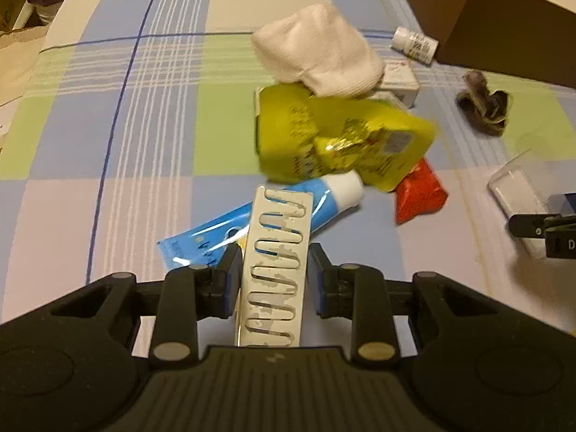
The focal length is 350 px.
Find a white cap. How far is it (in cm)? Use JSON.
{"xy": [348, 188], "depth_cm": 23.0}
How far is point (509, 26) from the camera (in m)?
0.290
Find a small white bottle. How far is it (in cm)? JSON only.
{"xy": [420, 48], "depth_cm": 33.3}
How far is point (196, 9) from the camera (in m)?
0.366
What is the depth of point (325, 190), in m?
0.227
